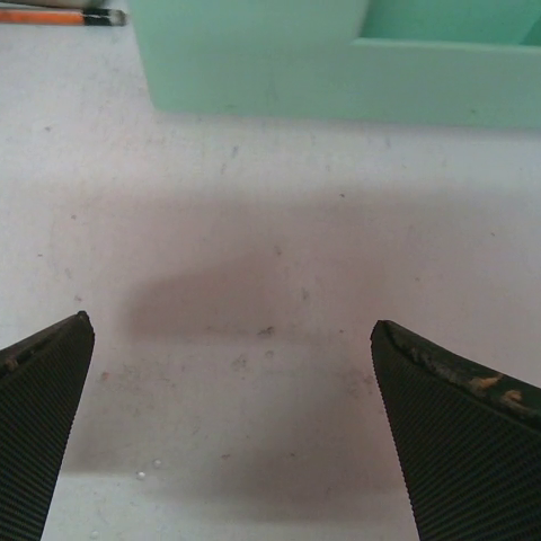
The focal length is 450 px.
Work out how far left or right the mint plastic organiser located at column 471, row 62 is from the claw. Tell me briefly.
Estimate: 9.0 centimeters to the right.
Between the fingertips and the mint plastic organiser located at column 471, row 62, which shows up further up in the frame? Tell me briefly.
In the frame, the mint plastic organiser located at column 471, row 62 appears further up.
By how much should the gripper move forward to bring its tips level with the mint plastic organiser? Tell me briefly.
Something like 8.7 centimeters.
